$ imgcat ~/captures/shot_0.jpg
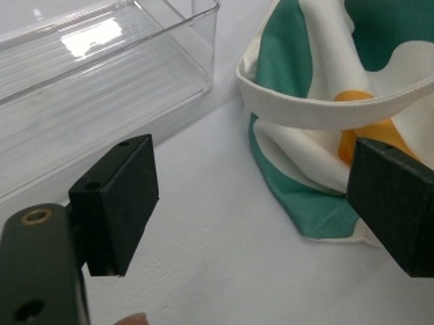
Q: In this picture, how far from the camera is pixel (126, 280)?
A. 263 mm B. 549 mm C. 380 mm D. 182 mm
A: D
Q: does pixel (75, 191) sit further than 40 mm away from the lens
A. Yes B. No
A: A
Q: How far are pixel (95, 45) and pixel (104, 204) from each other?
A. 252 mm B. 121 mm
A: A
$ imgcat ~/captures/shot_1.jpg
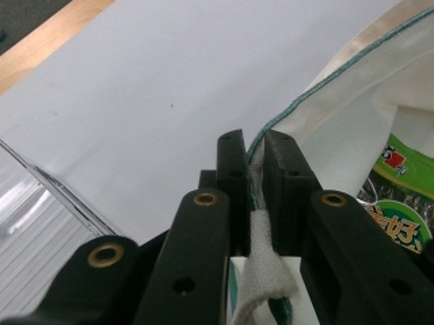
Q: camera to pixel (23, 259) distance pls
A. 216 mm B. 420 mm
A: A
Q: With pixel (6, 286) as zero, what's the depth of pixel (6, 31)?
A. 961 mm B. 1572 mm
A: A
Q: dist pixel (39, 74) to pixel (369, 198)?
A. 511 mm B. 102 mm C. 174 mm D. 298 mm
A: D
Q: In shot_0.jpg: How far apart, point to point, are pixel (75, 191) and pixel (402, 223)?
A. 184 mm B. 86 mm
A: B
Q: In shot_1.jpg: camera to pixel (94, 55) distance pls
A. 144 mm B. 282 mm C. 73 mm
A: B
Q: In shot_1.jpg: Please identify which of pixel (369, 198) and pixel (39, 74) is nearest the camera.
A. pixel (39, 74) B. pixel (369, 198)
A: B
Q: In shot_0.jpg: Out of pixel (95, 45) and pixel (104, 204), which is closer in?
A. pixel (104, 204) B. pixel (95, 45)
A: A
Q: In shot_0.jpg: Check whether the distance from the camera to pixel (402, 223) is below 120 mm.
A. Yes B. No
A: A
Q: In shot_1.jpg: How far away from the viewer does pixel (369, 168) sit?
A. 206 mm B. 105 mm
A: A
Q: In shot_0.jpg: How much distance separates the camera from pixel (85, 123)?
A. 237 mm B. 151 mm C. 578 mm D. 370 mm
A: A
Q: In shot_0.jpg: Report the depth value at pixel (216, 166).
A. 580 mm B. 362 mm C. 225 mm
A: C
